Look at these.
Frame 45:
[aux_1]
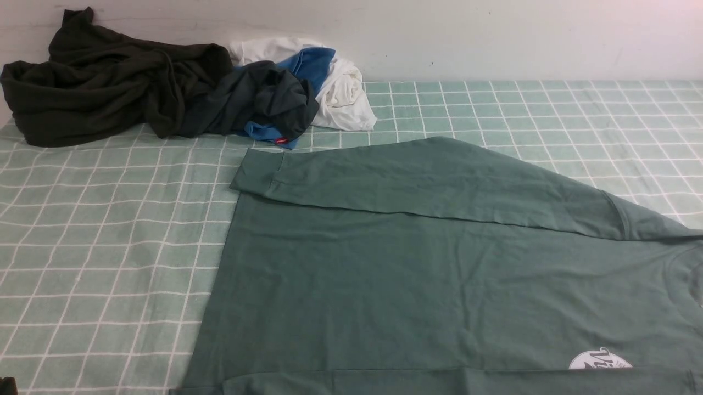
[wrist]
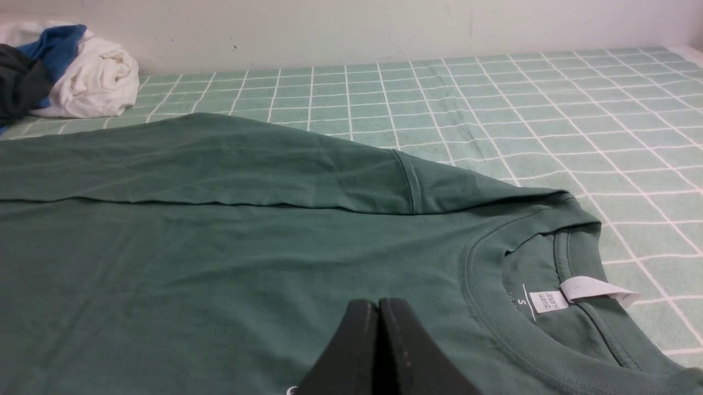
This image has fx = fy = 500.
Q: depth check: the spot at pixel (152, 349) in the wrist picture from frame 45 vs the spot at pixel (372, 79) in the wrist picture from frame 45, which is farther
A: the spot at pixel (372, 79) in the wrist picture from frame 45
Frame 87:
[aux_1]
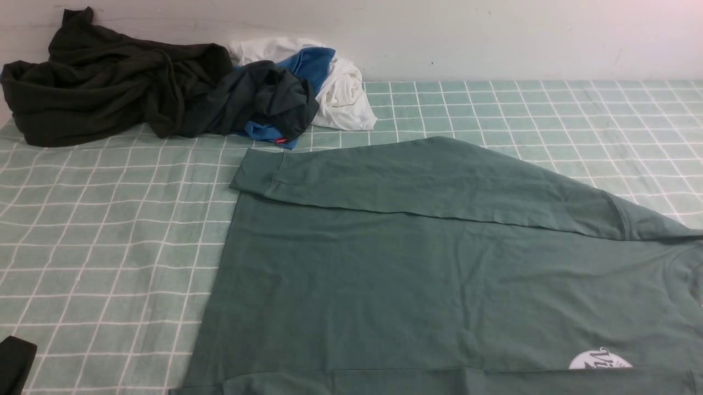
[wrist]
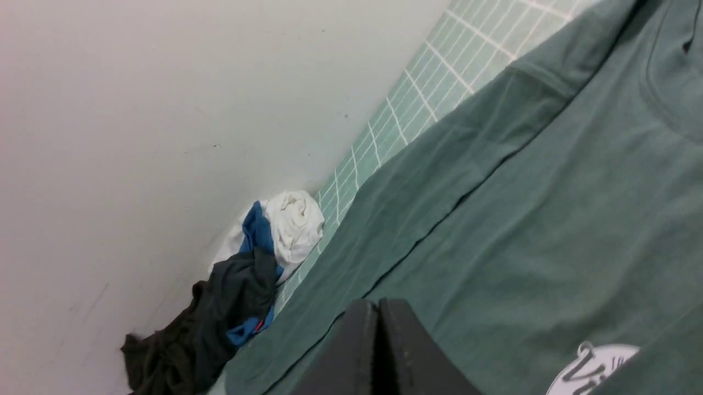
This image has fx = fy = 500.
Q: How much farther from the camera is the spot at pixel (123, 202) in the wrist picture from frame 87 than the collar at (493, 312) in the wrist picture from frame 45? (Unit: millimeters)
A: 489 mm
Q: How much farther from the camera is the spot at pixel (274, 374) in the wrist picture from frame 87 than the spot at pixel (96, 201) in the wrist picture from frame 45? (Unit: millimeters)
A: 159 mm
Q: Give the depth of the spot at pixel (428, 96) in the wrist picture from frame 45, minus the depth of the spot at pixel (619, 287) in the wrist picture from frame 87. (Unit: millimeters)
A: 382 mm
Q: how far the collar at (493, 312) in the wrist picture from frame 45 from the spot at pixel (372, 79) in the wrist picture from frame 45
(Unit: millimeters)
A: 461 mm
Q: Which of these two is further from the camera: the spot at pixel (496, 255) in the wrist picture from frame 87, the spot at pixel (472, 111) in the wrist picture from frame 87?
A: the spot at pixel (472, 111) in the wrist picture from frame 87
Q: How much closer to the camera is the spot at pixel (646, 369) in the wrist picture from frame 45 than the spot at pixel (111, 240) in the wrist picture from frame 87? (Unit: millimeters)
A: 565 mm
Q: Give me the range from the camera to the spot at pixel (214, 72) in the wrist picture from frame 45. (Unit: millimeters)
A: 747 mm
